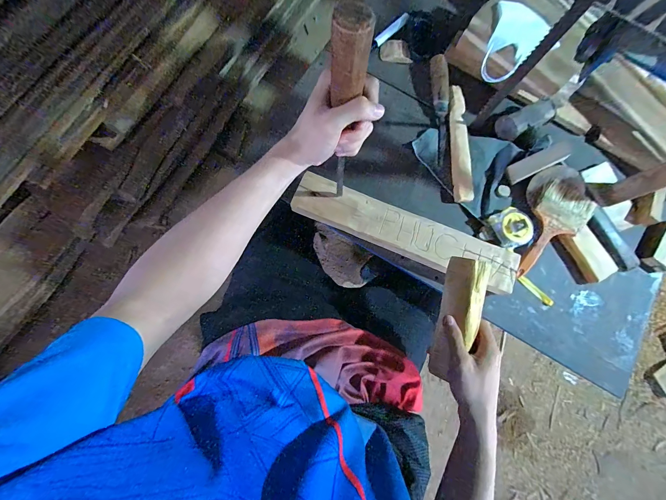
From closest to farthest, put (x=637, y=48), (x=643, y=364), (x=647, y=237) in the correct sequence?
(x=637, y=48) < (x=647, y=237) < (x=643, y=364)

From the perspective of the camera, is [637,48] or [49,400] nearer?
[49,400]

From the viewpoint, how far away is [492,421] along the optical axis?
0.37 metres

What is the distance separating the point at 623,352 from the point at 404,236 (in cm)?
44.5

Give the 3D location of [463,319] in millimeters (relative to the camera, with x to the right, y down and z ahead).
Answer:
(182, 97, 413)

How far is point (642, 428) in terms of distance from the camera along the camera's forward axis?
1297 millimetres

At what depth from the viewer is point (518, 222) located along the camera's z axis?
0.53 m

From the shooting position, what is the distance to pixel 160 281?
31.4cm

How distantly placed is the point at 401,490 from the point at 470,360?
17.1 centimetres

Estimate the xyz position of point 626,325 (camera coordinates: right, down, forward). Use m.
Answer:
(0.536, 0.137, 0.538)

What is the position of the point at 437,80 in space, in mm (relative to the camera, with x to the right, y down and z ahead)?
(205, -334, 581)

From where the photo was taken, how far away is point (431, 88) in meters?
0.58

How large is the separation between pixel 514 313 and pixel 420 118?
1.319 ft

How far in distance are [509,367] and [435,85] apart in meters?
1.23

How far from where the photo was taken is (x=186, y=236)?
324 mm

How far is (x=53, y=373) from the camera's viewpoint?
0.22 meters

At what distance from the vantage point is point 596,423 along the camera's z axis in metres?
1.28

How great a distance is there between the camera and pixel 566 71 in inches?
19.84

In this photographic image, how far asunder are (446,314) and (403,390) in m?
0.15

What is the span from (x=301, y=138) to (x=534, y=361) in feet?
4.86

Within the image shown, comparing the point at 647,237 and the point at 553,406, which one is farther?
the point at 553,406

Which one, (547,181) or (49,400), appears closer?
(49,400)

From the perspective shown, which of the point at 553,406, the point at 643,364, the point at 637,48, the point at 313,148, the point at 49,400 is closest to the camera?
the point at 49,400
